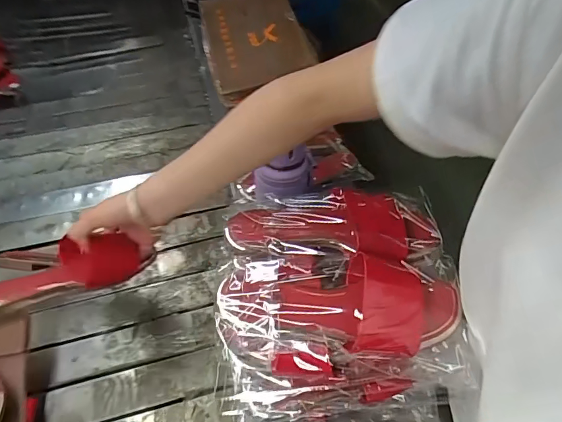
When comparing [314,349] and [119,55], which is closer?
[314,349]

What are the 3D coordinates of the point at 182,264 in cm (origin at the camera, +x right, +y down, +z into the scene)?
(-17.5, 9.6, 72.1)

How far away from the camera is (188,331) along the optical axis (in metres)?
0.645

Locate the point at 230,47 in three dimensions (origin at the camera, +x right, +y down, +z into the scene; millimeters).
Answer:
(-112, -361, 897)

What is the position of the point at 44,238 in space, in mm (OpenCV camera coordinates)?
(-438, 51, 751)

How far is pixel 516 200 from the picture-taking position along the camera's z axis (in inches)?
9.06

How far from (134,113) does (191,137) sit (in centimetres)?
18.4

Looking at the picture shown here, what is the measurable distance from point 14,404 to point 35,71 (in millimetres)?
1007

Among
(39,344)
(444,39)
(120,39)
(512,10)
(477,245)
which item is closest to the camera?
(512,10)

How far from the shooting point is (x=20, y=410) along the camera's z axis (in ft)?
1.736

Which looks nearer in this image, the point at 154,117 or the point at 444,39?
the point at 444,39

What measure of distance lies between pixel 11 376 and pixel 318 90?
53.9 cm

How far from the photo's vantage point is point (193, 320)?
0.656 m

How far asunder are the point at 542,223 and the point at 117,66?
119.7 cm

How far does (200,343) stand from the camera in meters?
0.632

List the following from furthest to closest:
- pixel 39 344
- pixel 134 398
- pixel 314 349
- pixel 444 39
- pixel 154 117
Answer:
pixel 154 117 → pixel 39 344 → pixel 134 398 → pixel 314 349 → pixel 444 39

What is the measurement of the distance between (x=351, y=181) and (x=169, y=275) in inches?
14.70

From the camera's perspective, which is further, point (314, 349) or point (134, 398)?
point (134, 398)

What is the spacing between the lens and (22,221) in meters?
0.798

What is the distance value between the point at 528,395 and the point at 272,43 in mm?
819

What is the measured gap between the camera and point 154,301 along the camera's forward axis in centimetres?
68.1

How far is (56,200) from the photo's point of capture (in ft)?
2.699

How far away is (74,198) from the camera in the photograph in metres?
0.823
